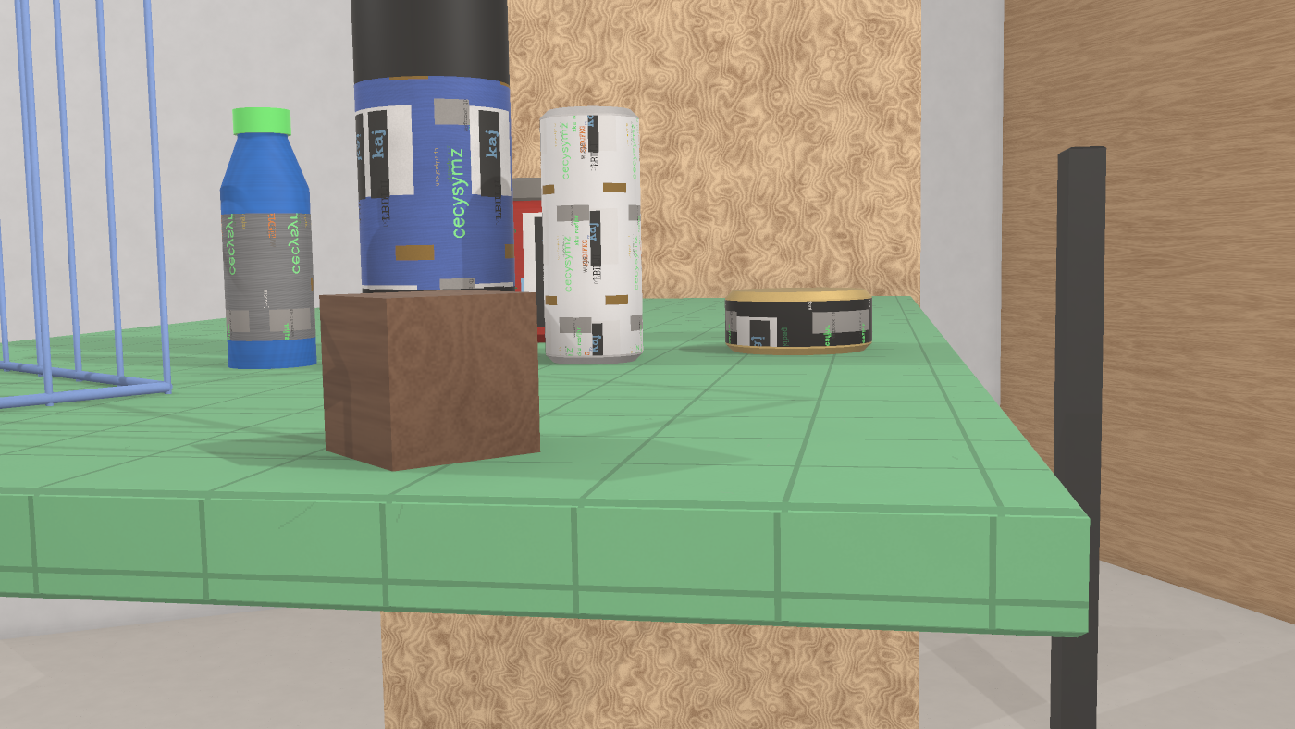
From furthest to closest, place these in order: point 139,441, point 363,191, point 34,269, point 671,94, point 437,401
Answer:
point 671,94 > point 363,191 > point 34,269 > point 139,441 > point 437,401

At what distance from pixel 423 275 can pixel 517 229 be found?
0.134 m

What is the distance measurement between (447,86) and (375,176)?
2.51 inches

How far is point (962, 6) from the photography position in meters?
3.922

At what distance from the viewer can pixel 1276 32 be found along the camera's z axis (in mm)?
2996

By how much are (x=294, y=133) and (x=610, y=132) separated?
2805 millimetres

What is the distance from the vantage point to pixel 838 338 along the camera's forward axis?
678mm

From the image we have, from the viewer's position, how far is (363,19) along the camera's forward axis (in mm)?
671

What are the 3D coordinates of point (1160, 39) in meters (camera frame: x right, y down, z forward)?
(1.403, -0.890, 3.352)

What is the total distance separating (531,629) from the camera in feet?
5.215

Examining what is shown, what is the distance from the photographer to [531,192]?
79.4cm

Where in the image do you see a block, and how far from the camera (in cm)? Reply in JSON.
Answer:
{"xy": [430, 376], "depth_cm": 34.2}

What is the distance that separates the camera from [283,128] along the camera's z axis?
656 mm

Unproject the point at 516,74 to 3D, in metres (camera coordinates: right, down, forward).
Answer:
(-0.163, -0.361, 1.524)

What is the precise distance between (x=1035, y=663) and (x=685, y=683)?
1.504m

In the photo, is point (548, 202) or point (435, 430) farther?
point (548, 202)

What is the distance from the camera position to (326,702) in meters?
2.615

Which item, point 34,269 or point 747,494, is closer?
point 747,494

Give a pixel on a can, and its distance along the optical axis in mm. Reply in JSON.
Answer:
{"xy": [798, 321], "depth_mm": 674}
